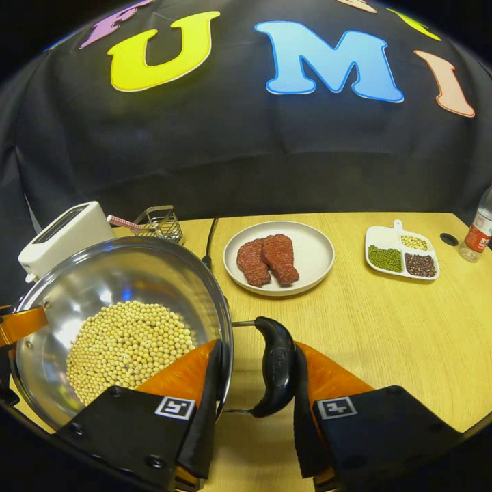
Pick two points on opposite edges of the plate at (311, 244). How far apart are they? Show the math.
True size ≈ 21.0 cm
Opposite edges: (223, 258), (333, 258)
Apparent size = 333 - 223 = 110 px
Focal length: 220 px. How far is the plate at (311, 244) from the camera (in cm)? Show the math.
Depth = focal length * true size / apparent size = 220 * 21.0 / 110 = 42.0 cm
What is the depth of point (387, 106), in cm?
36.5
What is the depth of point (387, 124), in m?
0.401
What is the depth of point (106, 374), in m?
0.144
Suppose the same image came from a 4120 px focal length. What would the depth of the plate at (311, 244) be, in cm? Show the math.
Depth = focal length * true size / apparent size = 4120 * 21.0 / 110 = 786.5 cm
